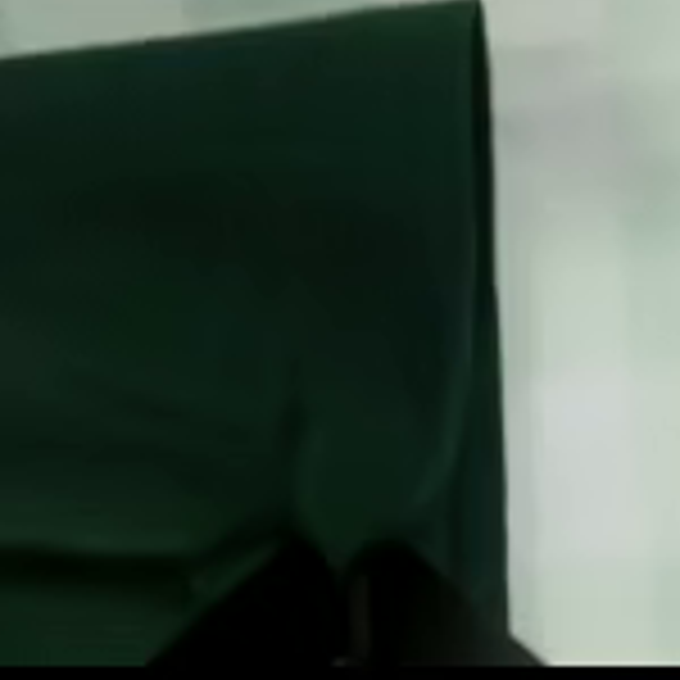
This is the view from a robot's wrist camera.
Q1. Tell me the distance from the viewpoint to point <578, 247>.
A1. 20.0 cm.

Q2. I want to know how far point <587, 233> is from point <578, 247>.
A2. 0.3 cm.

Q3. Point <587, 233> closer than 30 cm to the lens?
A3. Yes.

